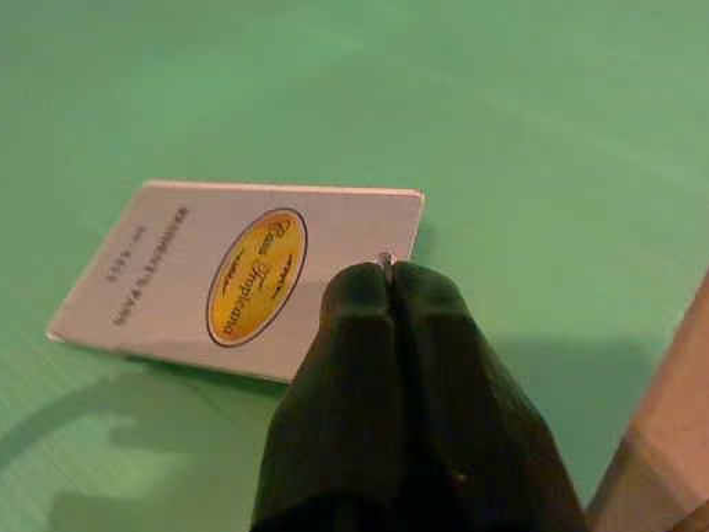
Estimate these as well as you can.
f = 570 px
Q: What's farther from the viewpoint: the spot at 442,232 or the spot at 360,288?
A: The spot at 442,232.
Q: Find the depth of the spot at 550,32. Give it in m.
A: Around 0.168 m.
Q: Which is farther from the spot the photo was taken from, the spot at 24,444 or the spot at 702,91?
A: The spot at 702,91.
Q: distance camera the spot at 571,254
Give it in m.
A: Around 0.130 m.
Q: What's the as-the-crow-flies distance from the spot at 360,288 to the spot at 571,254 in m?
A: Around 0.057 m.
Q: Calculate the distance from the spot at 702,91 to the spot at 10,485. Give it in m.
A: Around 0.192 m.
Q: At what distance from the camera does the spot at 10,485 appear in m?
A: Around 0.114 m.
